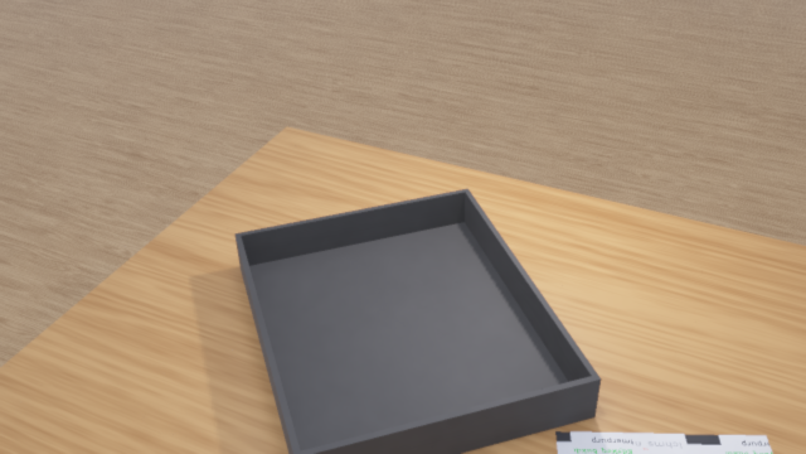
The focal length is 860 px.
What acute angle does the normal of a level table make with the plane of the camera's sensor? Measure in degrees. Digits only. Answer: 36
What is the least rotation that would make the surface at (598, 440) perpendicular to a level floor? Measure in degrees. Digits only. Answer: 90
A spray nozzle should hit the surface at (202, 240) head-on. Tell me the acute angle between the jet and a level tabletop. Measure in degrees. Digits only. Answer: 90
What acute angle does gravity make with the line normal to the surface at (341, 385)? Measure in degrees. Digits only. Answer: 0
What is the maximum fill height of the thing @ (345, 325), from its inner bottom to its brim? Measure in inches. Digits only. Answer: 1.9
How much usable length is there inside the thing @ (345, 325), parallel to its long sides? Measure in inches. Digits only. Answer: 13.9
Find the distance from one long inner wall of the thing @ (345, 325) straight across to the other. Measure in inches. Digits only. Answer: 11.7
